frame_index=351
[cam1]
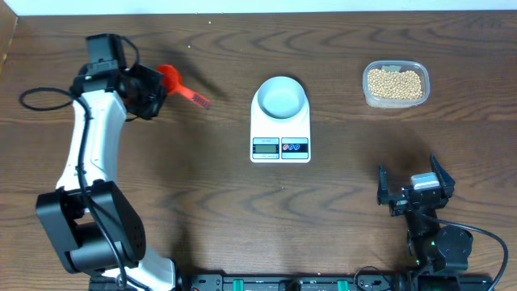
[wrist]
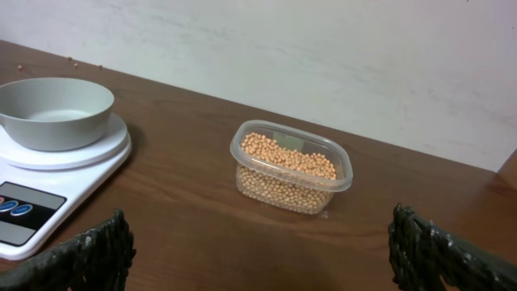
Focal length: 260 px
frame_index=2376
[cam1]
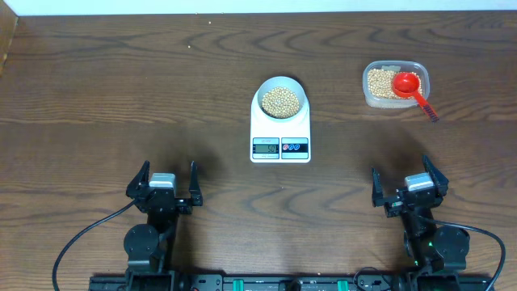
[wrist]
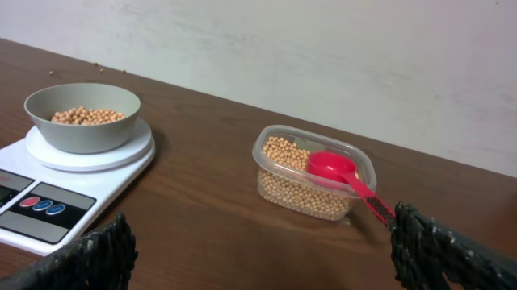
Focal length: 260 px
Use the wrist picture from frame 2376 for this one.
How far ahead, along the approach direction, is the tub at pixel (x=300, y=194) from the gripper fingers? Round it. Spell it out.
Twenty centimetres.

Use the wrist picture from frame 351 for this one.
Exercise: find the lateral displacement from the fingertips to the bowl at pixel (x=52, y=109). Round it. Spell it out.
Left twenty-seven centimetres.

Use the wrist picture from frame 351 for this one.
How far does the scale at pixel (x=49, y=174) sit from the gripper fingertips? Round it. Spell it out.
Twenty-nine centimetres.

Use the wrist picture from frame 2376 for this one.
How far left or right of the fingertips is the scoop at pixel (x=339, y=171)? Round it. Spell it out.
Right eleven centimetres.

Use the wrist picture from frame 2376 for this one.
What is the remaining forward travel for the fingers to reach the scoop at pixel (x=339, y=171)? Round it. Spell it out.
Twenty-two centimetres.

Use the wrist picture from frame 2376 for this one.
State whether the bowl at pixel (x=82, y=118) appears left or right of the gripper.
Left.

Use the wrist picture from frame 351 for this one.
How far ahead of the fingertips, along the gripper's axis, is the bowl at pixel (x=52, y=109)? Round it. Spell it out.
Twenty-six centimetres.

